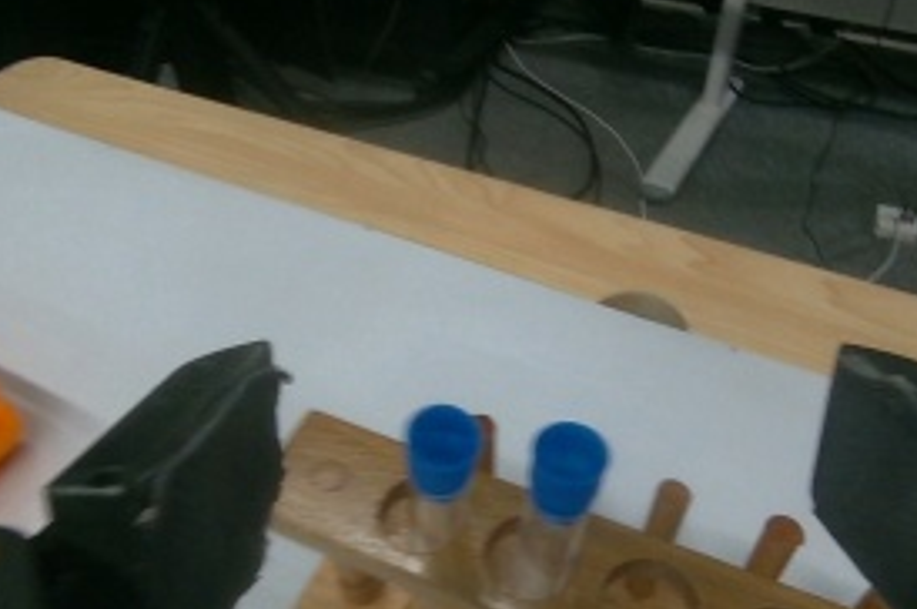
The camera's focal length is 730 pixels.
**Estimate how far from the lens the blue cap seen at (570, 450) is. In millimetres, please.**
Maybe 152 mm.

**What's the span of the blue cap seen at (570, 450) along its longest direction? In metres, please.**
Looks like 0.02 m.

